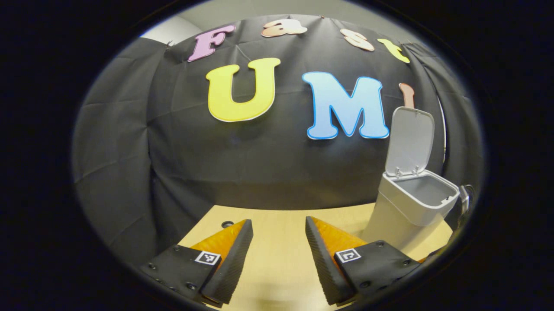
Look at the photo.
<question>How far does the camera sit from the spot at pixel column 339, row 96? Give it in inches. Roughly is fine.</question>
<answer>14</answer>
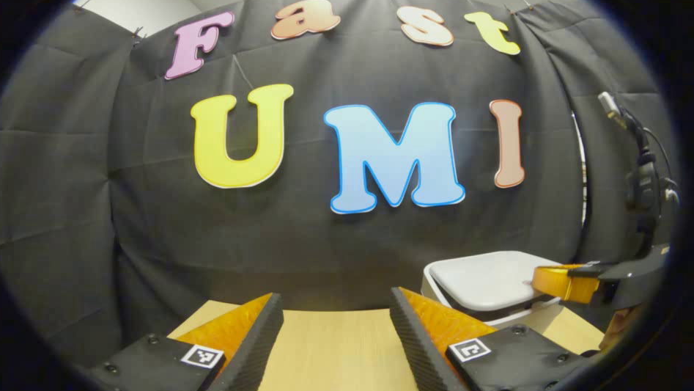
<question>How far does the camera sit from the spot at pixel column 485, row 49? Give it in inches. Roughly is fine.</question>
<answer>19</answer>
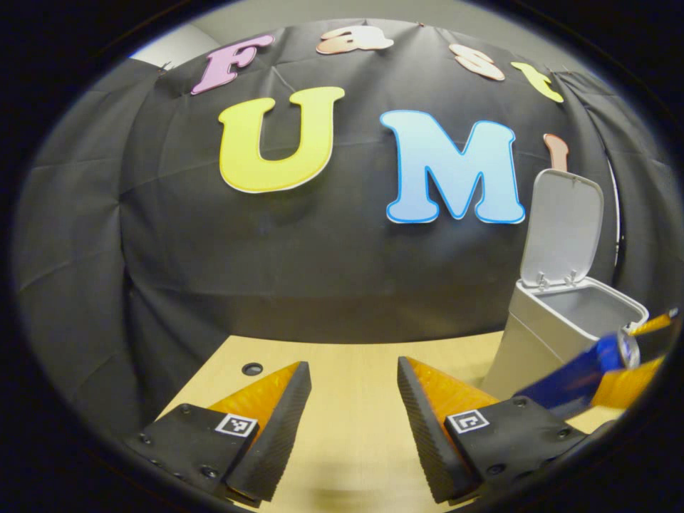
<question>How far does the camera sit from the spot at pixel column 303, row 254? Give it in inches. Roughly is fine.</question>
<answer>19</answer>
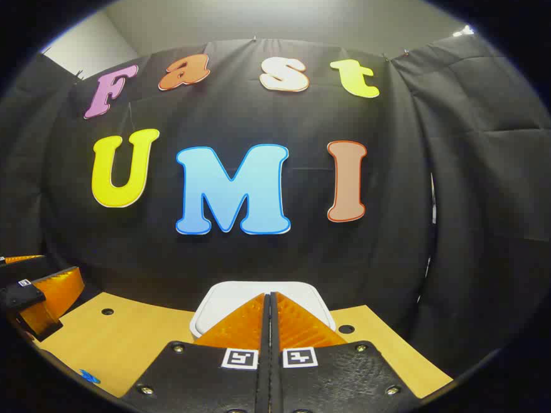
<question>How far does the camera sit from the spot at pixel column 335, row 177? Give it in inches. Roughly is fine.</question>
<answer>25</answer>
